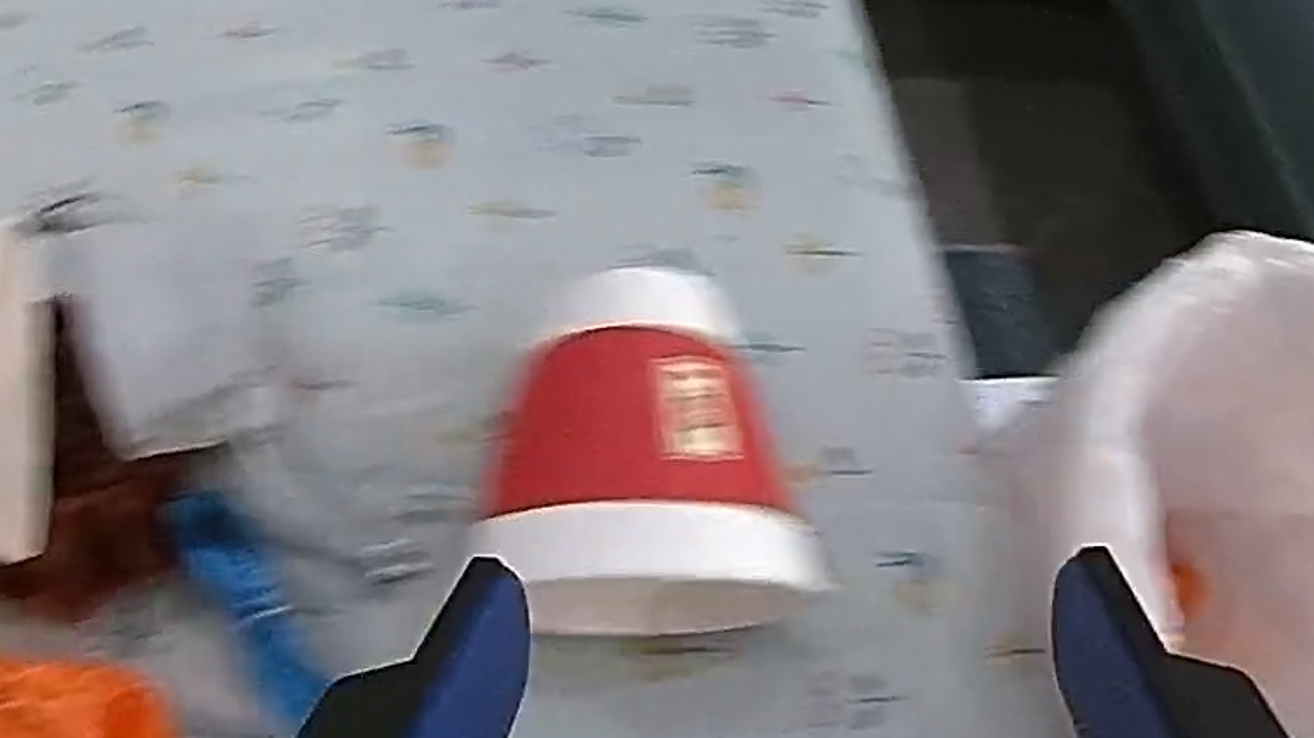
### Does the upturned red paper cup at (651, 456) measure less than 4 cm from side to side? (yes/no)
No

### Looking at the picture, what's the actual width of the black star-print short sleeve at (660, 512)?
Can't see any black star-print short sleeve

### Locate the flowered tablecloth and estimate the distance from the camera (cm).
(433, 63), 33.8 cm

